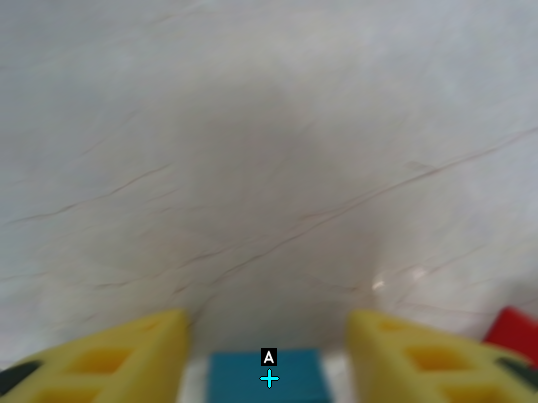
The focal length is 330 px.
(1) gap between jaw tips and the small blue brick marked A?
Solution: approx 1.3 cm
